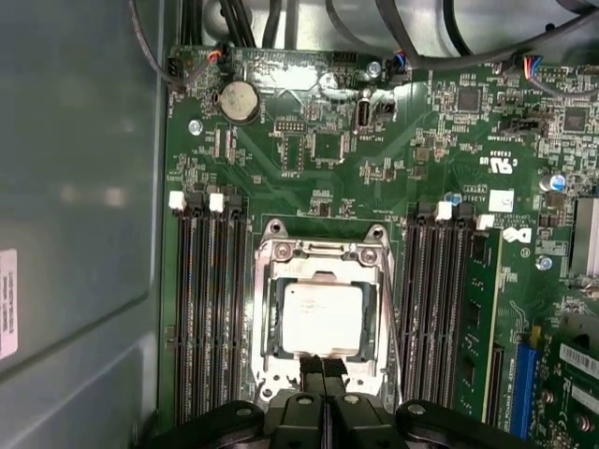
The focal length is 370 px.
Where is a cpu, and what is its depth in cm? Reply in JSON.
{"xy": [320, 317], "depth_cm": 19.8}
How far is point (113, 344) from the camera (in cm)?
16.2
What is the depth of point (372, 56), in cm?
19.7
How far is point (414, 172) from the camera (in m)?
0.200
